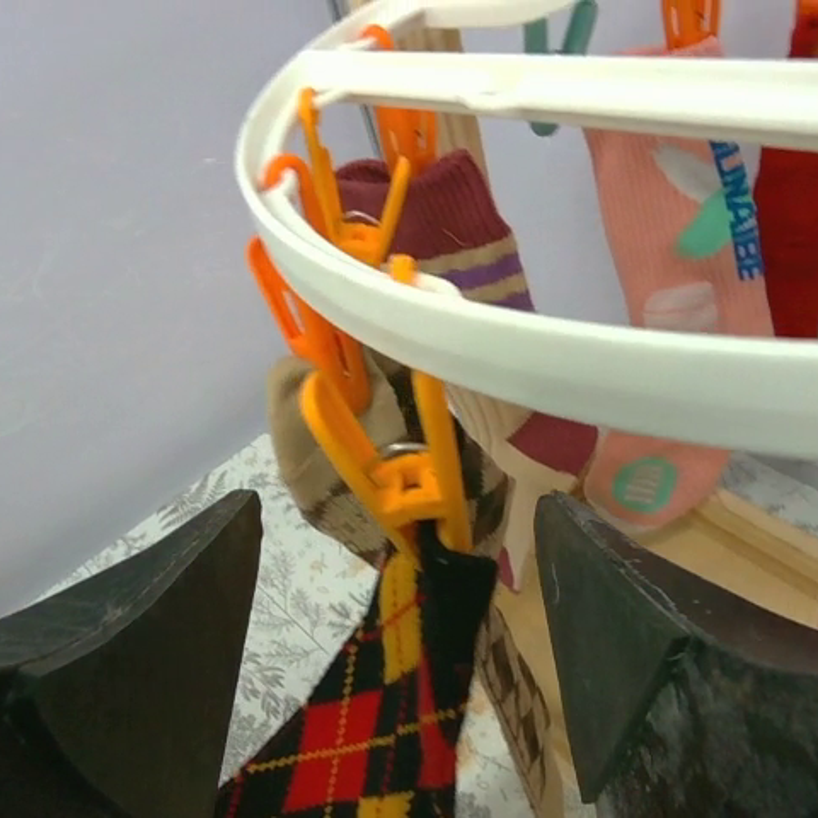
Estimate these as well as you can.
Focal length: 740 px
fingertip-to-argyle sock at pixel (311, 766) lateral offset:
3cm left
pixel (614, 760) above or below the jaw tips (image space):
below
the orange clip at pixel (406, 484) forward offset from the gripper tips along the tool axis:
1cm
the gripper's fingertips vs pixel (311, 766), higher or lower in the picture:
higher
